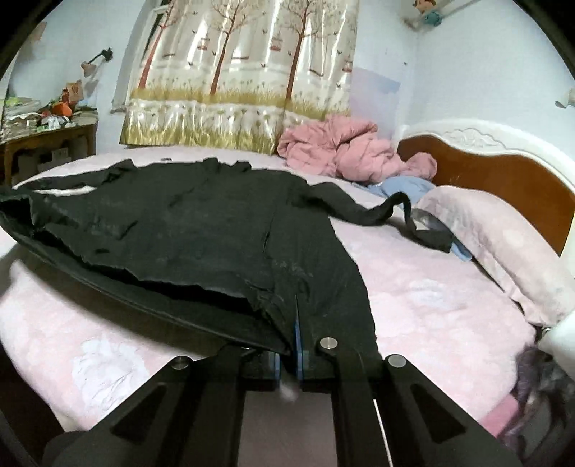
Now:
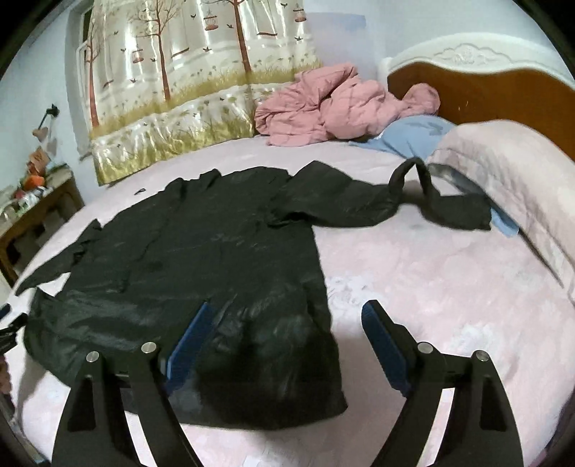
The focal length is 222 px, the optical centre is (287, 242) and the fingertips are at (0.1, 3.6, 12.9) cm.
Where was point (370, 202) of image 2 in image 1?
[367, 212]
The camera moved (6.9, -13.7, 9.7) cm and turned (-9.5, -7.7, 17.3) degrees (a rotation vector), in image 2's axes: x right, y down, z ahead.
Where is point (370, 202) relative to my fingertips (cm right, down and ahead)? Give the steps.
In image 1: (367, 212)
Lens distortion: small
With the camera's turn undone = (367, 212) rotated by (9.5, 7.7, -17.3) degrees = (387, 141)
Shift in y = 141 - 202 = -61 px
Pixels from centre = 141 - 242 = -101 px
Depth = (focal length × move down - pixels from centre × move ahead) / shift = (222 × (-13.7) - (-101) × 9.7) / (-61) = (-3041.4 - (-979.7)) / (-61) = -2061.7 / (-61) = 33.8 cm
Right of the camera ≈ 13.5 cm
Down from the camera ≈ -6.6 cm
Offset = (right, down, depth) - fingertips = (13.5, -6.6, 33.8) - (0.1, 3.6, 12.9) = (13.4, -10.2, 20.9) cm
Between the fingers? no
